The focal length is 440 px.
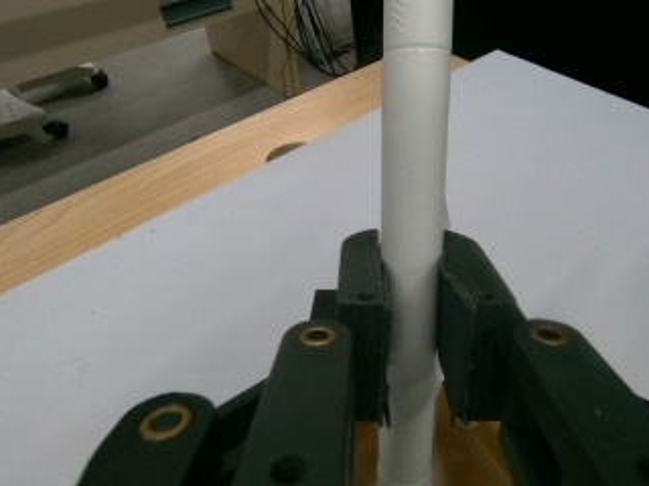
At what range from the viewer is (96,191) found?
14.28 inches

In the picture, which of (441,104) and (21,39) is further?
(21,39)

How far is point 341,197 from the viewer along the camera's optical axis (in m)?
0.304

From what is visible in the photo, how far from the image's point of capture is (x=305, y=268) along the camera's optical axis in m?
0.263

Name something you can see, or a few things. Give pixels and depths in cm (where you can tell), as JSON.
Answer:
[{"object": "wooden holder", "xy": [457, 460]}, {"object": "tube", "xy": [418, 203], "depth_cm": 8.6}]

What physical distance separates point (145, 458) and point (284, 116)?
15.57 inches

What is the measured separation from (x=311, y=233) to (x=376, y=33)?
1.203 m

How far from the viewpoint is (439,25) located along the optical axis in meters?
0.078

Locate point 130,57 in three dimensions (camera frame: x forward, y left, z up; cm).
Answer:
(199.3, 84.5, 81.4)

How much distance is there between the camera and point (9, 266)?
31.2 centimetres

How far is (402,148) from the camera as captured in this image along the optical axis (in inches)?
3.31

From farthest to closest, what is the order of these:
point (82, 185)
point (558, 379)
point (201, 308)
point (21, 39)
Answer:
point (82, 185) > point (21, 39) > point (201, 308) > point (558, 379)

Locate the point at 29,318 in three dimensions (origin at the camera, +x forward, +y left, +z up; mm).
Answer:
(253, 161, -42)

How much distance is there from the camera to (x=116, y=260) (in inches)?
10.97

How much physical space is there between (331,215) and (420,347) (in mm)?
205

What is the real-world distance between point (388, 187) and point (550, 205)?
241mm

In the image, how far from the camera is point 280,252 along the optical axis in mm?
273

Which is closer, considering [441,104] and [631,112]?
[441,104]
